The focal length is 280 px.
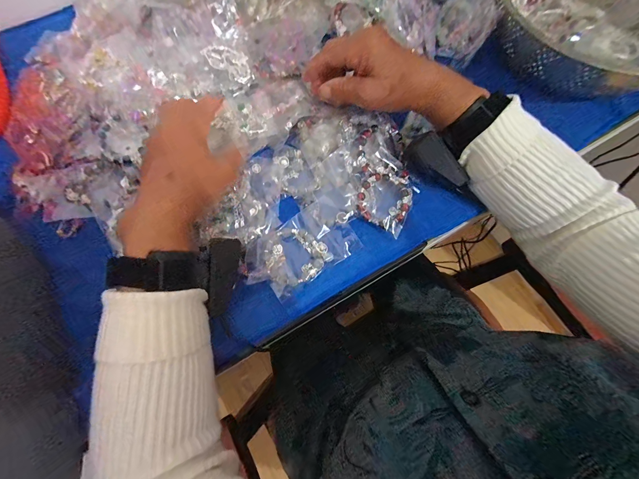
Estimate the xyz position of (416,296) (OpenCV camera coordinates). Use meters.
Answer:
(0.184, 0.107, 0.529)

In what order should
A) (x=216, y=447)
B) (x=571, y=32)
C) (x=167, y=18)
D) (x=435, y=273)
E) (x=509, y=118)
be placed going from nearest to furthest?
1. (x=216, y=447)
2. (x=509, y=118)
3. (x=167, y=18)
4. (x=571, y=32)
5. (x=435, y=273)

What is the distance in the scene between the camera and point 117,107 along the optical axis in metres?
0.330

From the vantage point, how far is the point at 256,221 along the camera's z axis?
0.989 feet

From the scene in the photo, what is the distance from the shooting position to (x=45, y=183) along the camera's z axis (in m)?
0.315

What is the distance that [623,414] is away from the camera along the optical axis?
202 mm

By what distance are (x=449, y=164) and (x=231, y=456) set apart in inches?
13.19

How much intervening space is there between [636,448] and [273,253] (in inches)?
12.27

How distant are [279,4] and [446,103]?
0.284 meters

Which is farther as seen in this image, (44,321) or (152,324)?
(44,321)

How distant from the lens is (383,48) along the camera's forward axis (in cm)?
26.0

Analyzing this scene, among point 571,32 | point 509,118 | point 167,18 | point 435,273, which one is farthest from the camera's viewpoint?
point 435,273

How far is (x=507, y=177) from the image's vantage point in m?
0.278

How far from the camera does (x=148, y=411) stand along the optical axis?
18.8 centimetres

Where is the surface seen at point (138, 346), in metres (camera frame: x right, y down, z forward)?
(-0.122, 0.072, 0.191)

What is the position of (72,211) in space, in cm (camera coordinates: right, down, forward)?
(-27.1, -3.1, 31.0)

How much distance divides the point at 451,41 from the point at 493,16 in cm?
5.0

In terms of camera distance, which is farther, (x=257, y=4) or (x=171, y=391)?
(x=257, y=4)

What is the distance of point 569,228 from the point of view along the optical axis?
0.277 meters

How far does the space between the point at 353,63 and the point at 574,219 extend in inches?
10.30

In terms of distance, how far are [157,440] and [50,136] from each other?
37.2 cm

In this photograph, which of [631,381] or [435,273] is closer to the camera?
[631,381]

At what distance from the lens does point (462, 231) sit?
63.2 centimetres
